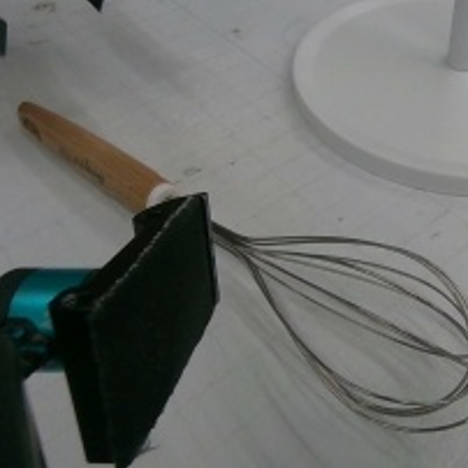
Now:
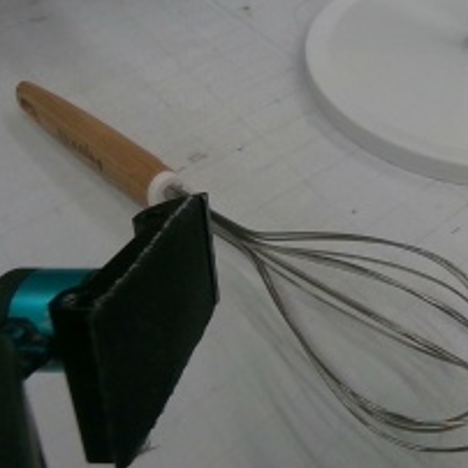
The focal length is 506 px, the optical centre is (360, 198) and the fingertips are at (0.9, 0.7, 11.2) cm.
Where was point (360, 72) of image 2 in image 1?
[344, 90]
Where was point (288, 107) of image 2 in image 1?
[277, 124]
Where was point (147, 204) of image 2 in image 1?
[146, 209]
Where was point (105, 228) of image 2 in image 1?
[105, 238]
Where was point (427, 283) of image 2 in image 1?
[410, 282]
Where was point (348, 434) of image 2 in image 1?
[337, 421]
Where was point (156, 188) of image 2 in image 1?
[154, 199]
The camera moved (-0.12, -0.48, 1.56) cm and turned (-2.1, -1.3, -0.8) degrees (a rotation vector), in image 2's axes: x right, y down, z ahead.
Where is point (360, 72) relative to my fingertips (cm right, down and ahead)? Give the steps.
Match in image 1: (344, 90)
Lens distortion: small
Corrected for the turn = (344, 90) rotated by (2.1, 1.3, 0.8) degrees = (357, 70)
Parallax in x = 357 - 360 = -3 px, too small to triangulate
Depth by eye ≈ 27.2 cm
Right of the camera = (x - centre x) * depth / focal length = (360 - 360) * 27.2 / 506 = 0.0 cm
Down from the camera = (y - centre y) * depth / focal length = (72 - 198) * 27.2 / 506 = -6.8 cm
Offset = (right, down, depth) - fingertips = (0.0, -6.8, 27.2) - (0.9, 0.7, 11.2) = (-0.9, -7.5, 16.0) cm
Would the fingertips close on that exact spot? no
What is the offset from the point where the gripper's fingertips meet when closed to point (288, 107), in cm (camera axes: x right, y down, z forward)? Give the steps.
Match in image 1: (277, 124)
Lens distortion: small
Corrected for the turn = (277, 124) rotated by (2.1, 1.3, 0.8) degrees = (289, 104)
Parallax in y = 104 - 107 = -3 px, too small to triangulate
Depth by eye ≈ 26.9 cm
Right of the camera = (x - centre x) * depth / focal length = (288 - 360) * 26.9 / 506 = -3.8 cm
Down from the camera = (y - centre y) * depth / focal length = (107 - 198) * 26.9 / 506 = -4.8 cm
Offset = (right, down, depth) - fingertips = (-3.8, -4.8, 26.9) - (0.9, 0.7, 11.2) = (-4.7, -5.5, 15.7) cm
Would the fingertips close on that exact spot? no
